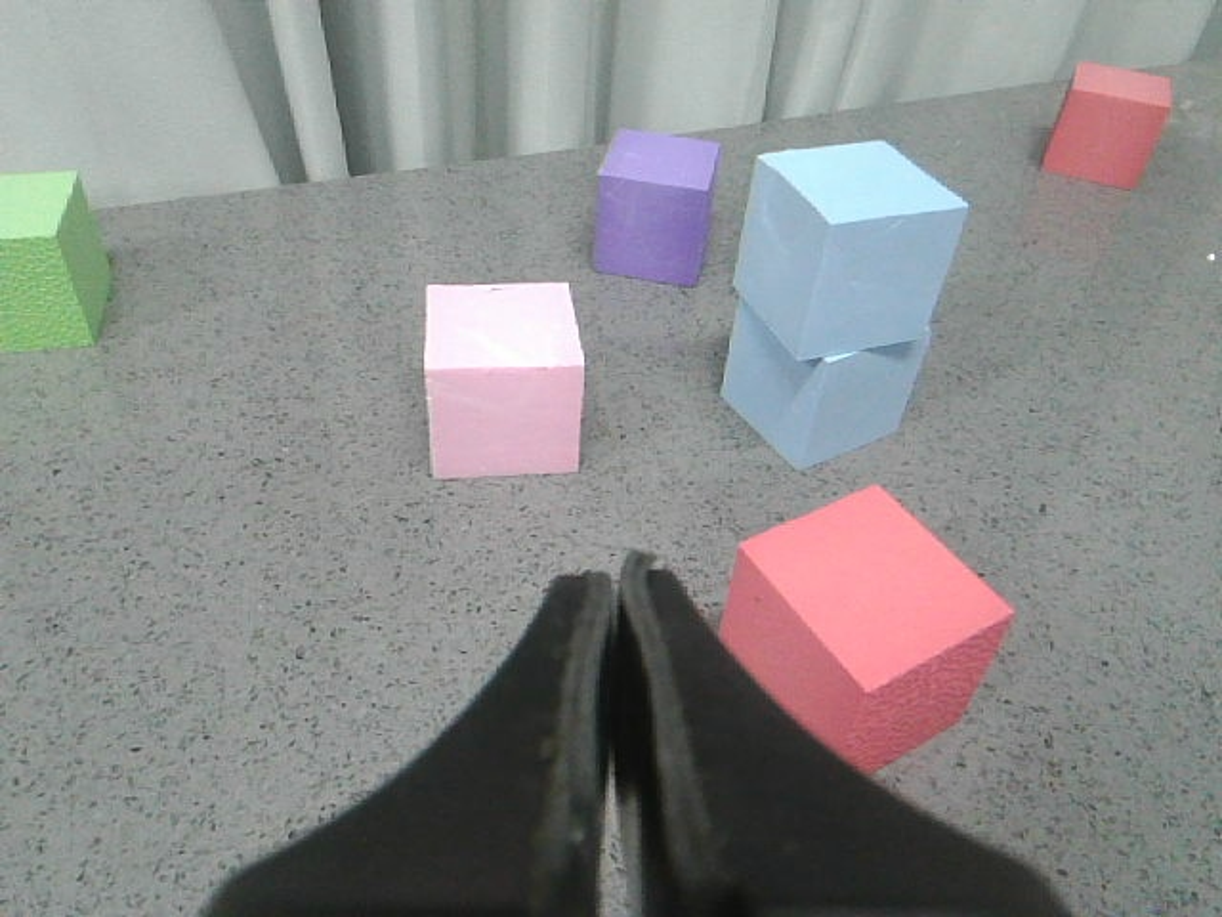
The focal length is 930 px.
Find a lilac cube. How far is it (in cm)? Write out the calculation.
Position in the image: (655, 176)
Endpoints: (642, 278), (663, 134)
Size in the image = √((663 − 642)² + (278 − 134)²) = 146 px
Real size ≈ 8.2 cm
Depth = focal length × real size ÷ size in the image = 930 × 8.2 ÷ 146 = 52.2 cm
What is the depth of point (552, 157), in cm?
63.7
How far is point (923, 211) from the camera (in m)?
0.345
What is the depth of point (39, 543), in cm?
35.9
